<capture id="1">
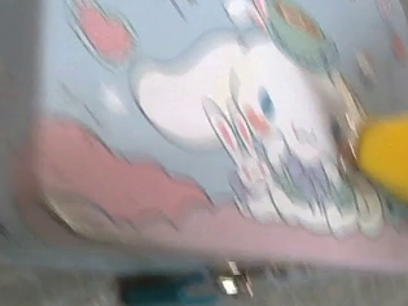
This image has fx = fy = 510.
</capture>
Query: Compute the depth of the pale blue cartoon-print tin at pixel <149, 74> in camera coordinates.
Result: around 12.7 cm
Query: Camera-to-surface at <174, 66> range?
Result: around 13.3 cm
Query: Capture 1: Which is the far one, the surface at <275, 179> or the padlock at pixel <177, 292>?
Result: the padlock at pixel <177, 292>
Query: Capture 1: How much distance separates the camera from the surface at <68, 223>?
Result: around 10.1 cm
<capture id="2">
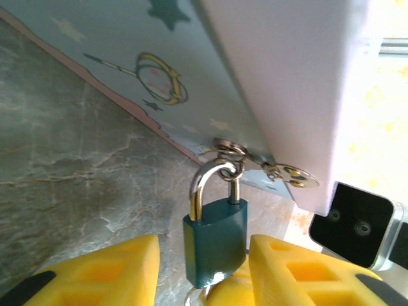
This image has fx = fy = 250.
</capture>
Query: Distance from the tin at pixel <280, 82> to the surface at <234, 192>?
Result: around 5.2 cm
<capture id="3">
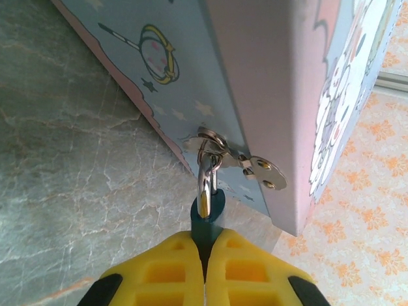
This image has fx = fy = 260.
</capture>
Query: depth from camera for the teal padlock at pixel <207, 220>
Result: around 8.1 cm
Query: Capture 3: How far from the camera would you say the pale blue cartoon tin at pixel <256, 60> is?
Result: around 4.7 cm
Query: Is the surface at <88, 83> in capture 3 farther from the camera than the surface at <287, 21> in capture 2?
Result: yes
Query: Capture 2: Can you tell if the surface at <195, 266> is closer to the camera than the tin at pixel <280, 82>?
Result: no
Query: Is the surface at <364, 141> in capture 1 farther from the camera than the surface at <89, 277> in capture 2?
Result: yes
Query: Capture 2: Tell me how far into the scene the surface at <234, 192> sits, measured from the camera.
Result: around 8.9 cm
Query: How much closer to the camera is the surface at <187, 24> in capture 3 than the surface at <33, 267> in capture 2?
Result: 3.2 cm
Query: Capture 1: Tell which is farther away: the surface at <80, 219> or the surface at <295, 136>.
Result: the surface at <295, 136>
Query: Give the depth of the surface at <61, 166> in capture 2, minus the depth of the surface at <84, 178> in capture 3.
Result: -3.1 cm
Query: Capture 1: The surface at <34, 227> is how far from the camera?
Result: around 10.6 cm
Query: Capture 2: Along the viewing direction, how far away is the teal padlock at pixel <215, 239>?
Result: around 8.4 cm
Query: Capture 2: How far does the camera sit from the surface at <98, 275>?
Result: around 7.3 cm
